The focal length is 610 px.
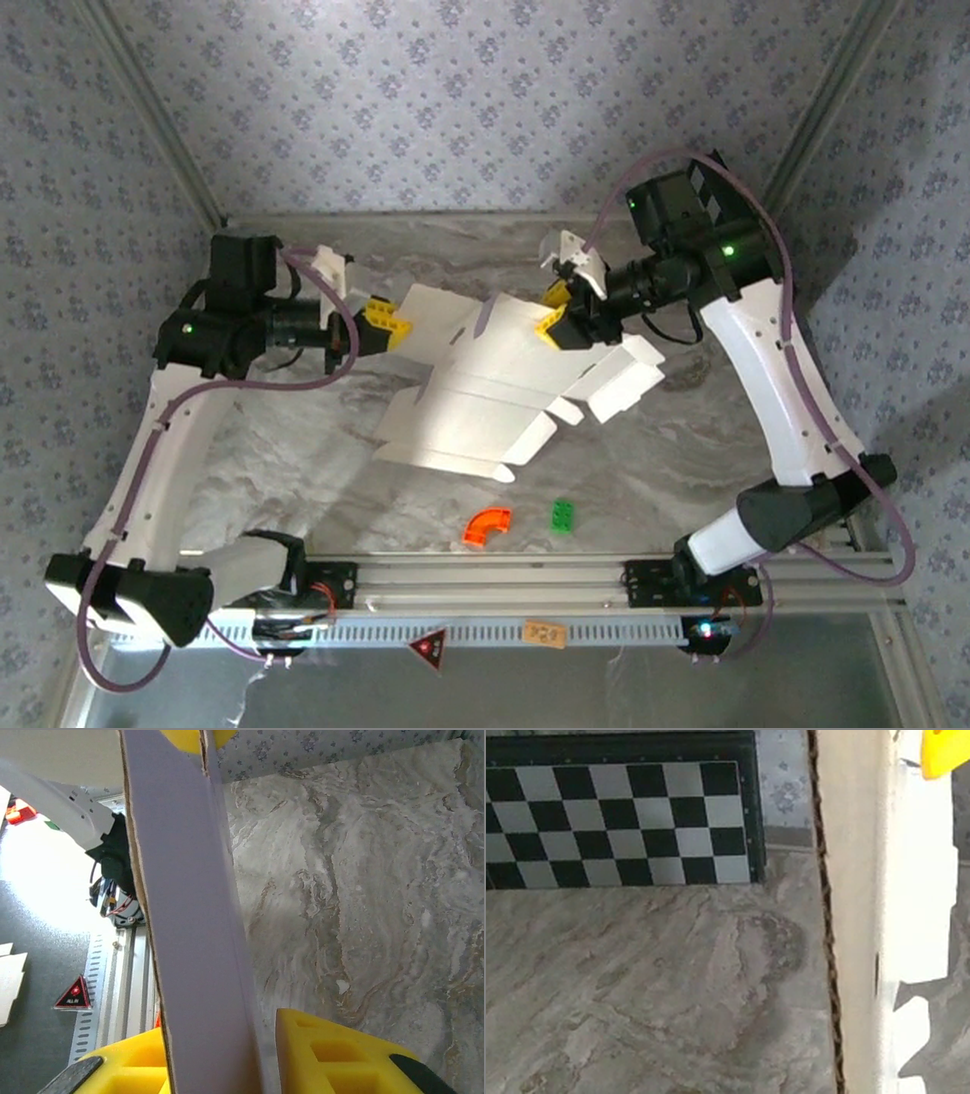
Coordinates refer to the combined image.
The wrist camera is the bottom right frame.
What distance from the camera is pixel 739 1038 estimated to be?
578 mm

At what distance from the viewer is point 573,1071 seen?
573 millimetres

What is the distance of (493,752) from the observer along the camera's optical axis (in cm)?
70.7

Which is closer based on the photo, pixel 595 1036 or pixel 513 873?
pixel 595 1036

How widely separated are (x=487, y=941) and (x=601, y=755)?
0.25m

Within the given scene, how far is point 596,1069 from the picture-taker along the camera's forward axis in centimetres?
57.1

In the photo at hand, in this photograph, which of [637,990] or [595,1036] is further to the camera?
[637,990]

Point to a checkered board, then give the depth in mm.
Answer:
(602, 806), 727 mm

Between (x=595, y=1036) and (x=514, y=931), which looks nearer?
(x=595, y=1036)

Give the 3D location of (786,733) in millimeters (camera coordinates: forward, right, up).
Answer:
(812, 80, 234)

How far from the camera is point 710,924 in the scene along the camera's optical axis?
2.348 ft

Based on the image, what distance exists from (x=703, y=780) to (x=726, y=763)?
3.4cm

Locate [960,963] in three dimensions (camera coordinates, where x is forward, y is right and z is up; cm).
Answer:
(61.6, 24.7, -5.4)

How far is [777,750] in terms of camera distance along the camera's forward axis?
2.732 ft

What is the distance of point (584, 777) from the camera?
27.82 inches

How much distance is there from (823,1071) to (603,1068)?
0.20 metres

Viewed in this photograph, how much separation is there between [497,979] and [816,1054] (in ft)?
1.16

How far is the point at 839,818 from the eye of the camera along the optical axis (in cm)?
6.1
